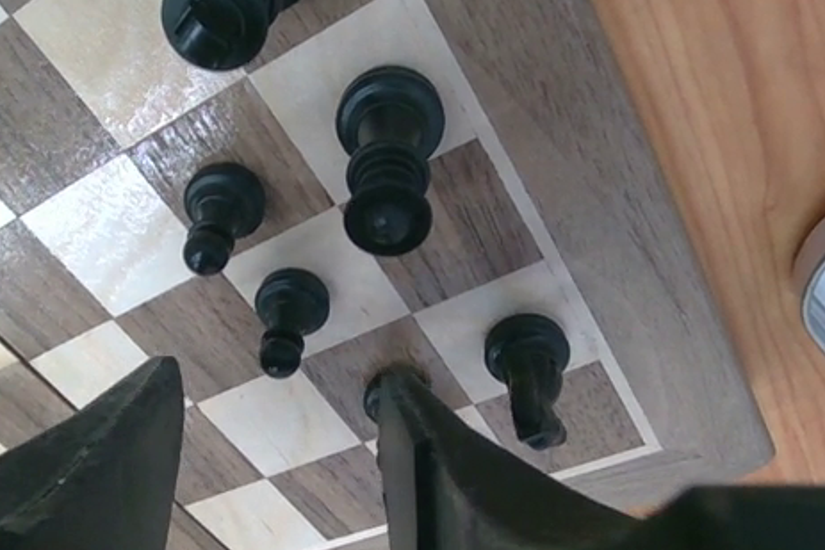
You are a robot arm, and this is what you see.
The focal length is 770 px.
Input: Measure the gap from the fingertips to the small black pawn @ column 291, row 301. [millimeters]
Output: Straight-line range from the fingertips to the small black pawn @ column 291, row 301: 16 mm.
